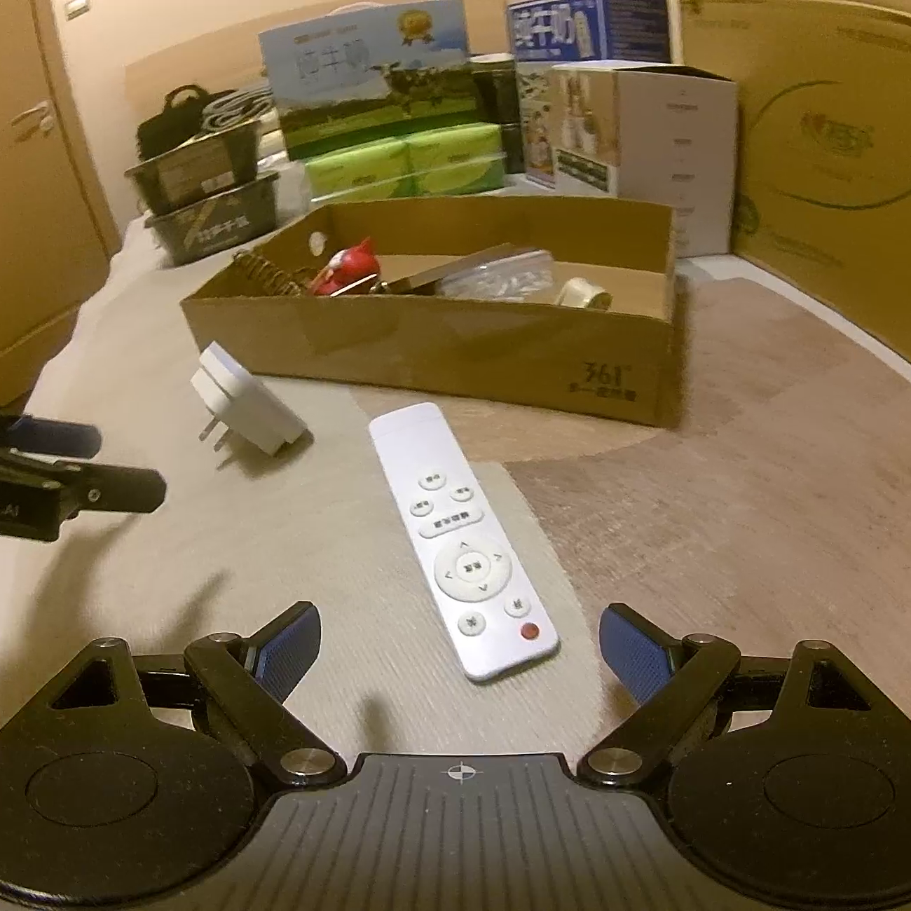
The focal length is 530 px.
When the wrist drifts left in the image from above the white remote, is it going away from or toward the white plug adapter? Return JSON.
Answer: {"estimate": "toward"}
After a horizontal mirror of the image, is the white plug adapter found to the left or right of the white remote? Return JSON.
Answer: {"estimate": "right"}
Scanning upward from the bottom edge of the image, which of the white remote or the white plug adapter do you hit first? Return JSON.
Answer: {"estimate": "the white remote"}
Suppose the gripper picks items starting from the bottom of the frame and working up. Which of the white plug adapter or the white remote does it pick first? Return JSON.
Answer: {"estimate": "the white remote"}
